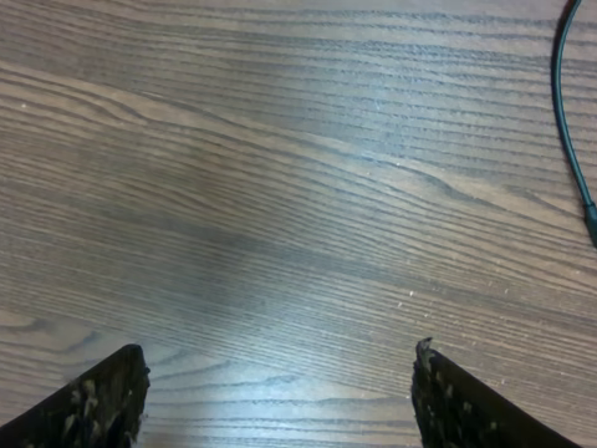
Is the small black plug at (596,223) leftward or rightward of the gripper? Right!
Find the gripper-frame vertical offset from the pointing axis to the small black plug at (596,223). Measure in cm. The gripper should go 4.1 cm down.
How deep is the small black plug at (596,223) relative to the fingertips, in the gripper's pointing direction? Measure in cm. Estimated 16.4 cm.
